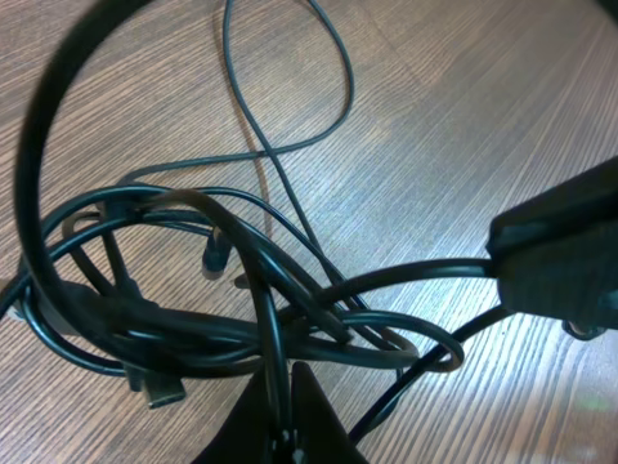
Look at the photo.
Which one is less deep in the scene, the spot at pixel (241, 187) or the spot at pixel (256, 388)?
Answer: Going with the spot at pixel (256, 388).
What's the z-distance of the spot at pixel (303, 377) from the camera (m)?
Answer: Looks like 0.082 metres.
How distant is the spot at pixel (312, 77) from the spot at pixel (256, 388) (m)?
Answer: ~0.280 metres
